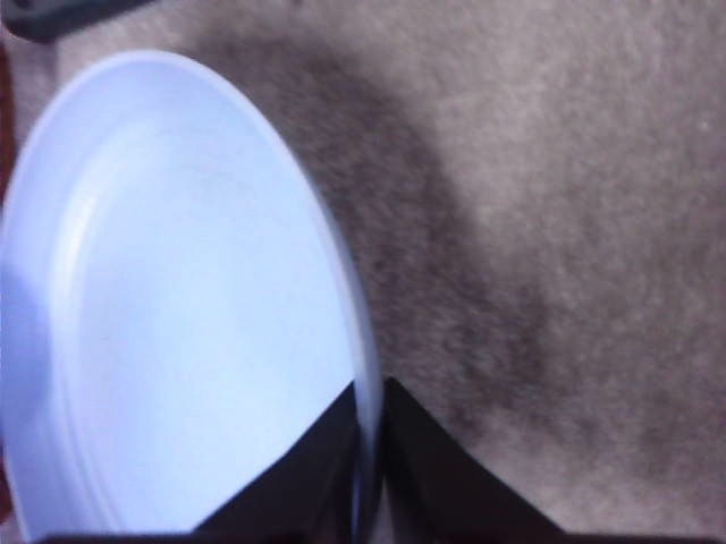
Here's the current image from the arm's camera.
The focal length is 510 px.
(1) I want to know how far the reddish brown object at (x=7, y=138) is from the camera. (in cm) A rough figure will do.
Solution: Roughly 24 cm.
